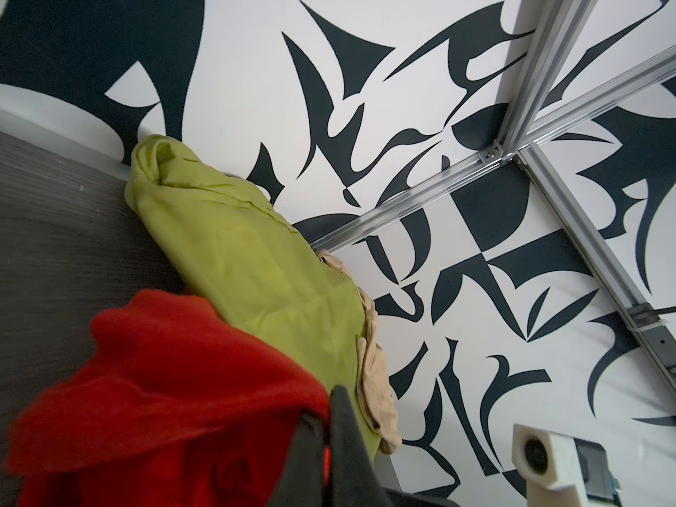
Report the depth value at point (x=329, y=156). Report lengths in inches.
15.1
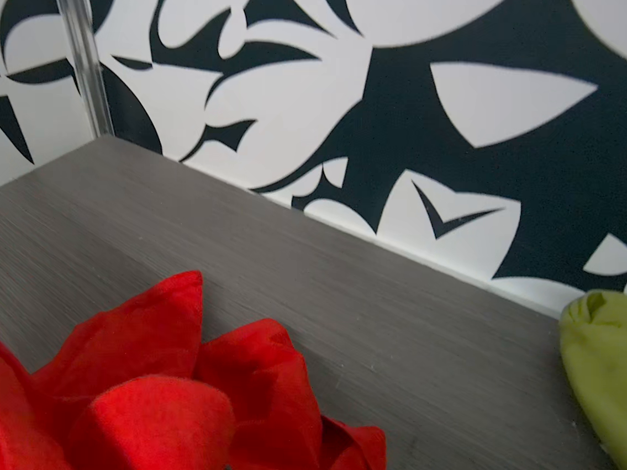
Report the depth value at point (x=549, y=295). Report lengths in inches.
16.9
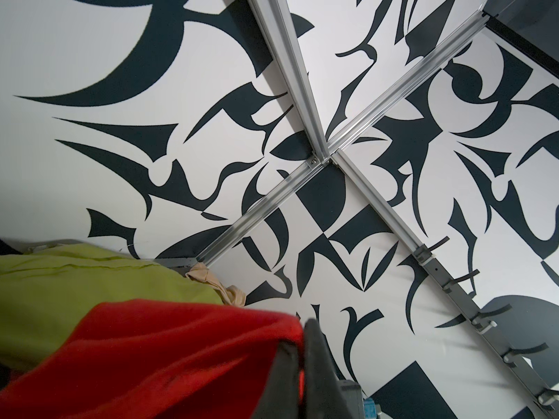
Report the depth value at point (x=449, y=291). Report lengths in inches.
17.6
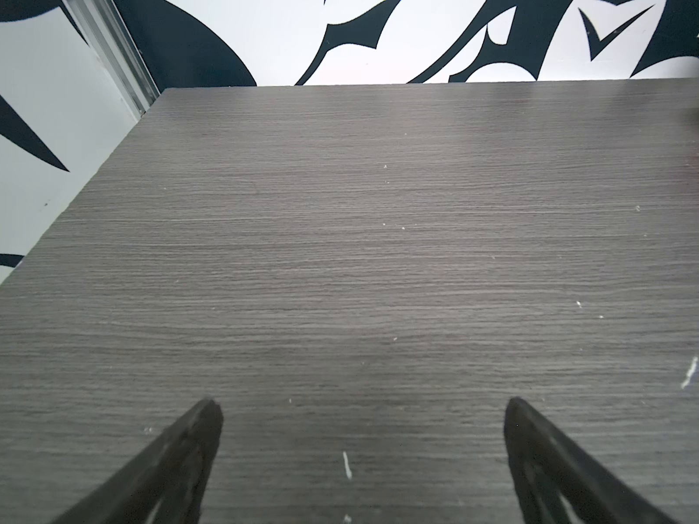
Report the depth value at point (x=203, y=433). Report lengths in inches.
3.6
